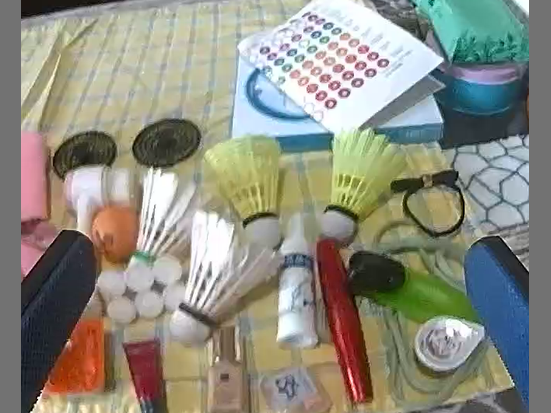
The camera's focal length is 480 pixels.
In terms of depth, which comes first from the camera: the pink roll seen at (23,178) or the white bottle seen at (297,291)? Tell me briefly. The nearer one is the white bottle.
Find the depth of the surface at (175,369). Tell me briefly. 11.6in from the camera.
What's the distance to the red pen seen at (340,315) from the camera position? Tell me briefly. 11.7in from the camera.
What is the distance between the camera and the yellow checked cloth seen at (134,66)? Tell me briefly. Roughly 20.6in.
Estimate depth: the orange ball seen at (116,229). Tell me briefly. It's about 13.1in away.
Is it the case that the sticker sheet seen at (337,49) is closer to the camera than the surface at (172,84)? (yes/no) Yes
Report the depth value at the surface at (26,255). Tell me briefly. Roughly 13.2in.
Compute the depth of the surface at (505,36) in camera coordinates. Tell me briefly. Maybe 15.0in.
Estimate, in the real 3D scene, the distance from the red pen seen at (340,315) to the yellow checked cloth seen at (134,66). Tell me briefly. I get 15.0in.
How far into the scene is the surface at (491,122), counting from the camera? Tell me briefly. 16.6in, roughly.
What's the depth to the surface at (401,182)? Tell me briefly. 14.7in from the camera.
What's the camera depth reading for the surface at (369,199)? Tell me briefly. It's roughly 13.8in from the lens.
